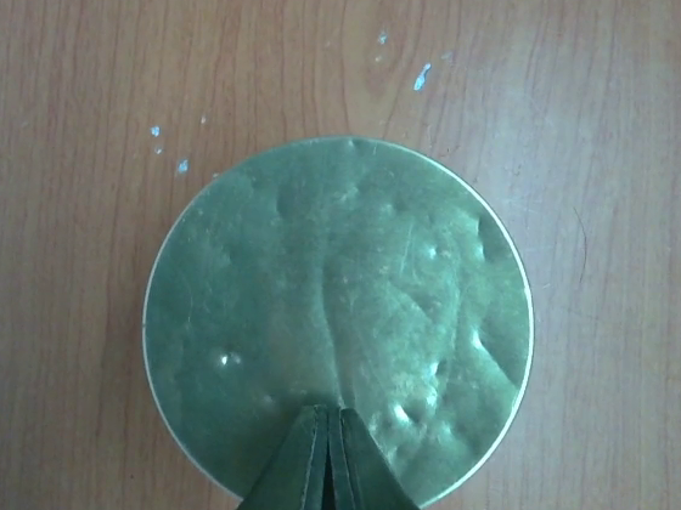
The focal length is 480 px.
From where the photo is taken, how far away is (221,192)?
99mm

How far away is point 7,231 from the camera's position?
15.9cm

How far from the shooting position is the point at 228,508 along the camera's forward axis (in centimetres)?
16.2

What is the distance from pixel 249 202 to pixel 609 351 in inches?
5.65

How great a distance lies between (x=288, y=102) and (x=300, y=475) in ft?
0.432

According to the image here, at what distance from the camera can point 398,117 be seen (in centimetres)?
16.8

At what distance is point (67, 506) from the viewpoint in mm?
158

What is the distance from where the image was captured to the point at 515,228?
0.558 feet

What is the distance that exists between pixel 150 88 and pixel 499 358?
0.142m

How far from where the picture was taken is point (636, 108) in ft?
0.570

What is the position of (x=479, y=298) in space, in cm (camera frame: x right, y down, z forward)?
(2.9, 0.9, 10.0)

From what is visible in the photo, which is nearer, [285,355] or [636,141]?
[285,355]

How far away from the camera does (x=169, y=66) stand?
0.536 ft

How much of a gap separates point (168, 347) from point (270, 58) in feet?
0.368

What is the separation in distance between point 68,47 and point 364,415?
0.157m

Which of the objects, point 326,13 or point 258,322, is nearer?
point 258,322

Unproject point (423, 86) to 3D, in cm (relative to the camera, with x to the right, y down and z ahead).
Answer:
(2.9, -5.9, 16.9)

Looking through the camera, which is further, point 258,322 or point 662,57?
point 662,57

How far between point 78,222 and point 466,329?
13.4 cm

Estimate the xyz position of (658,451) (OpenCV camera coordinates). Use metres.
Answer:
(0.115, 0.071, 0.172)

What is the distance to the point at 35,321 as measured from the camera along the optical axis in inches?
6.27
